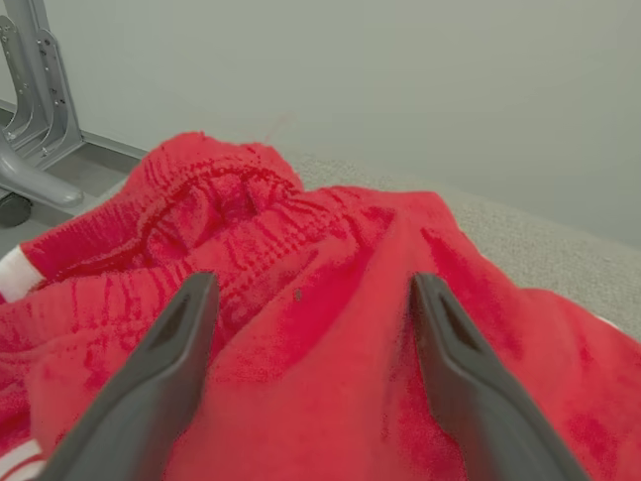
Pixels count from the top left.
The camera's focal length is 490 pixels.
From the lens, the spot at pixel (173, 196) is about 0.135 metres away.
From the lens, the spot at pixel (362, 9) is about 0.544 metres away.
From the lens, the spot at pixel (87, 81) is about 0.740 metres away.
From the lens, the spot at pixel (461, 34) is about 0.525 metres away.
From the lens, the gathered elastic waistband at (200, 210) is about 0.134 metres away.
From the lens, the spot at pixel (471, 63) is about 0.539 metres away.
